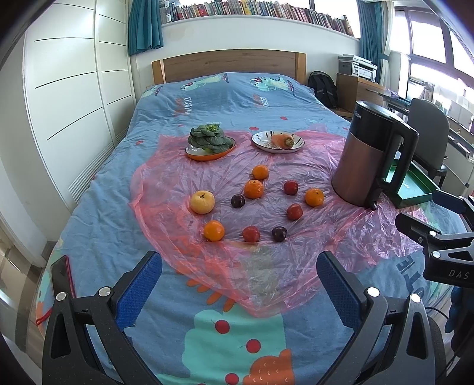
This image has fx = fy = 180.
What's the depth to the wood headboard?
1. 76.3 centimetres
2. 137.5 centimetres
2

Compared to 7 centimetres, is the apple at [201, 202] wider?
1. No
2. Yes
1

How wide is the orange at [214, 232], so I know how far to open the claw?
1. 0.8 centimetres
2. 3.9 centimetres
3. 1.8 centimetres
2

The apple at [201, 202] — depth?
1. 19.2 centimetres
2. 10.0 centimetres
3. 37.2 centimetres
3

